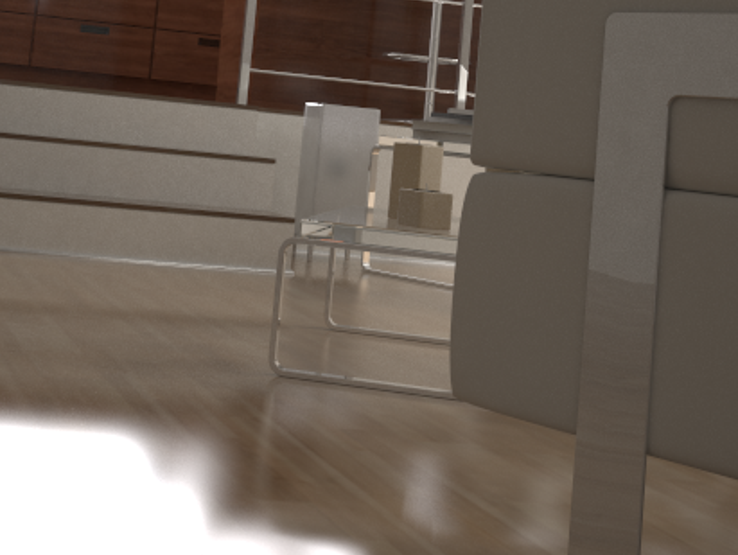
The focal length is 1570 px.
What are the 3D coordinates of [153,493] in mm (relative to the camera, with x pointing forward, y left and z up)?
(1718, 227, -221)

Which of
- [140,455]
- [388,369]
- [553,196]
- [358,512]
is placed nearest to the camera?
[553,196]

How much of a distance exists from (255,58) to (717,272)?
5339 mm

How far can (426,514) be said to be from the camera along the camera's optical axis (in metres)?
1.78

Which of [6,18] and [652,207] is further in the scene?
[6,18]

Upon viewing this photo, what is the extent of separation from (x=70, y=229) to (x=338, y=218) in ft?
5.42

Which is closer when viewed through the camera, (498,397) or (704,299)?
(704,299)

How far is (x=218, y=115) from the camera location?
4790 millimetres

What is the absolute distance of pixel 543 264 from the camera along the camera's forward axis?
1.26 metres

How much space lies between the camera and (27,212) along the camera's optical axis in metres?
4.15

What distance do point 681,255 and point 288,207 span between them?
13.2 ft

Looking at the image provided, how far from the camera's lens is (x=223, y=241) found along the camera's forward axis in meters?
4.33

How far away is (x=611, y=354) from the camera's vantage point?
1.21 m

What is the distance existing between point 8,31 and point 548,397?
6812 millimetres

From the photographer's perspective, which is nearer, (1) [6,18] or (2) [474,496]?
(2) [474,496]

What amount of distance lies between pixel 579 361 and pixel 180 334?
1771mm

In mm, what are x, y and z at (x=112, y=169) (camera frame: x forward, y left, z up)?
(4455, 724, 295)

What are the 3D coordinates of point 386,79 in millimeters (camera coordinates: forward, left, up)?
(6567, -80, 811)

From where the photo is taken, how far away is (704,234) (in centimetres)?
116

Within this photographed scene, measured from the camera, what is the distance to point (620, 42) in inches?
47.3

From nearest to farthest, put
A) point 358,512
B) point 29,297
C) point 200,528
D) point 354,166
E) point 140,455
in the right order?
point 200,528, point 358,512, point 140,455, point 29,297, point 354,166

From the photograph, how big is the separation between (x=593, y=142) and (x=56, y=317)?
75.6 inches

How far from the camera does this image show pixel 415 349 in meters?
3.12
